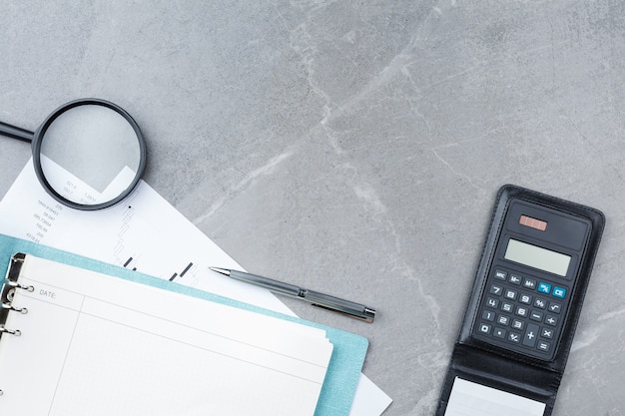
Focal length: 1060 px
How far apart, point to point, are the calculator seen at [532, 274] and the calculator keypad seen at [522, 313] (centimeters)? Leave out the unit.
3.3
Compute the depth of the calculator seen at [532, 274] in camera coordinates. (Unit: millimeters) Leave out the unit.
856
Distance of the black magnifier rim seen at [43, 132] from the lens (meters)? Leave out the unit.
0.852
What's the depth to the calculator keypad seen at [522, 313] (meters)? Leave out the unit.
0.855
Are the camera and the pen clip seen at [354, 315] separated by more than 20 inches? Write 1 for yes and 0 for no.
1
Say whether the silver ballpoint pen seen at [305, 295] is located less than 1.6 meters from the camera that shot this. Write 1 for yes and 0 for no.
1
